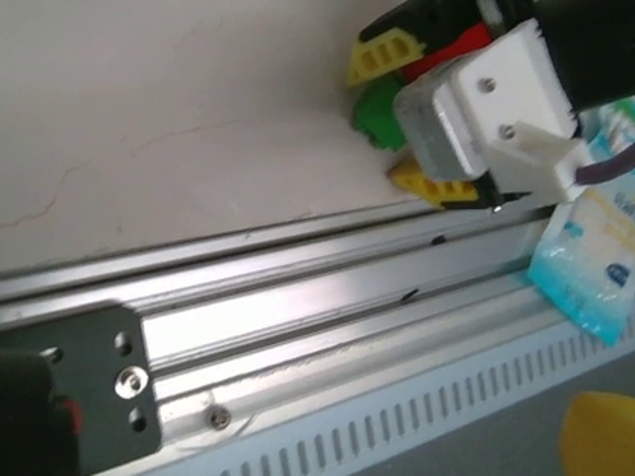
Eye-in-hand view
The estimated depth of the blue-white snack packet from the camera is 41.2 cm.
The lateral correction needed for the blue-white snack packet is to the right.
